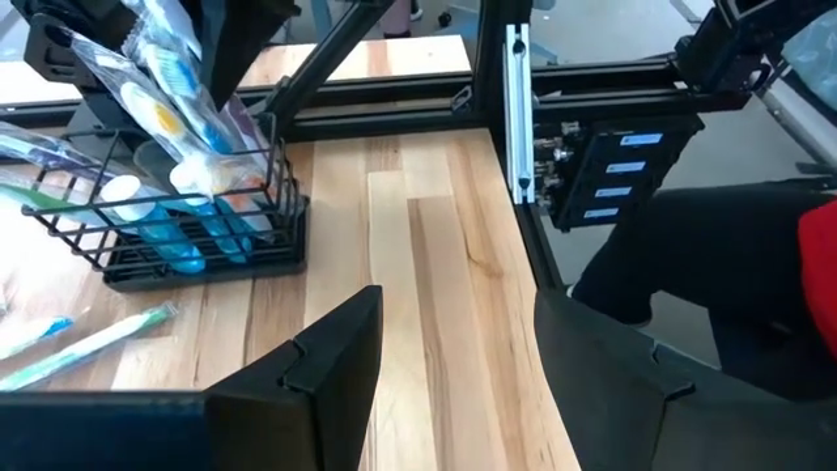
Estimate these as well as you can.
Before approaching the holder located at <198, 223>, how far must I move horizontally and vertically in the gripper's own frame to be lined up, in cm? Left 16.4 centimeters, down 3.3 centimeters.
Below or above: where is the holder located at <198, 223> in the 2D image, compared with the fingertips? Above.
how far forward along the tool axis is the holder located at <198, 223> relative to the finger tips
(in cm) 17.9 centimeters.
